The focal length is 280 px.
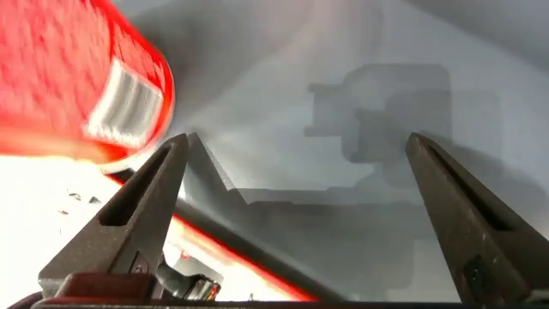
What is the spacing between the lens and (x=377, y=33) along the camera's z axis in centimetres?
14.1

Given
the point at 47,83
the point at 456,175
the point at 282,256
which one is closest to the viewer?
the point at 47,83

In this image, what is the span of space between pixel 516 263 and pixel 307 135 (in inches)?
3.41

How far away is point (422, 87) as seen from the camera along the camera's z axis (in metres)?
0.138

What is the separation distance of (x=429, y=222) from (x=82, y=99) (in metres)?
0.145

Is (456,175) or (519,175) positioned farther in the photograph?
(519,175)

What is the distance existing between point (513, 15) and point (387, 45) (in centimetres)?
6.5

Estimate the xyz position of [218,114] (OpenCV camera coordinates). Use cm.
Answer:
(-2.8, -2.0, 13.7)

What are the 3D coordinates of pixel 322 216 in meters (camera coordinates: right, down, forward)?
(0.022, 0.028, 0.129)

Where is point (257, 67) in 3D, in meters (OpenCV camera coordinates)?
(-0.009, -0.044, 0.139)

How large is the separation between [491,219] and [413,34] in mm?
99

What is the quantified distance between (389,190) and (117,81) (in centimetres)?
12.0

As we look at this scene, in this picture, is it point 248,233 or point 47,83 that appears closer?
point 47,83

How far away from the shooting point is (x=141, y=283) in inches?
2.43

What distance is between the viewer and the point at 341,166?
133mm

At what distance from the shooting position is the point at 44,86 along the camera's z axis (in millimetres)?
73

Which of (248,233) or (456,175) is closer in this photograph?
(456,175)

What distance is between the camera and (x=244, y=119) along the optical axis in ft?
0.446

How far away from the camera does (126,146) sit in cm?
11.6

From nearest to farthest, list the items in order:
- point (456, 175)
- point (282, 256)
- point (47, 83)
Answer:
1. point (47, 83)
2. point (456, 175)
3. point (282, 256)

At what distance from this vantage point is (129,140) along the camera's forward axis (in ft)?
0.377

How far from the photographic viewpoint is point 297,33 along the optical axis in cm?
14.2
